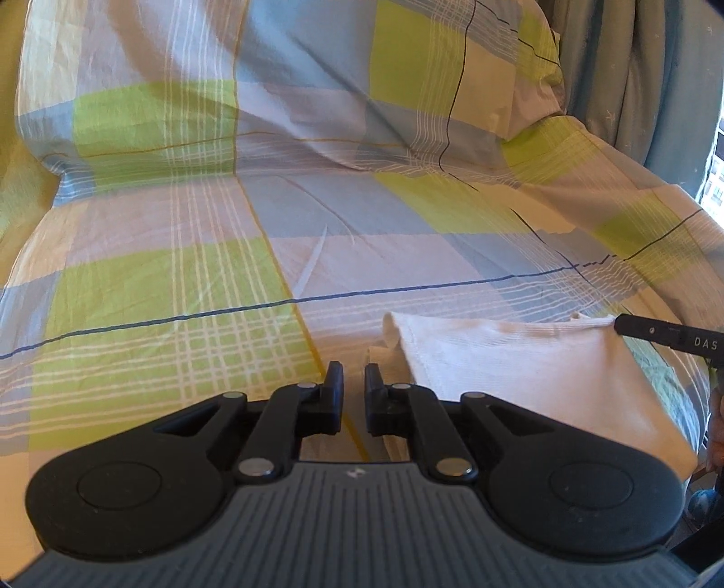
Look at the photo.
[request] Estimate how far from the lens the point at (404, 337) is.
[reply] 18cm
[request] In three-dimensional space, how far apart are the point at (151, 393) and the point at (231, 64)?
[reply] 29cm
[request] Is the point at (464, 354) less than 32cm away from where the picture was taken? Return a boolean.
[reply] true
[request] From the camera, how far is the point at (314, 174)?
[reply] 37cm
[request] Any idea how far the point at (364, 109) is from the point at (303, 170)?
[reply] 11cm
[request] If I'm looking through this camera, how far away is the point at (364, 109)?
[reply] 37cm
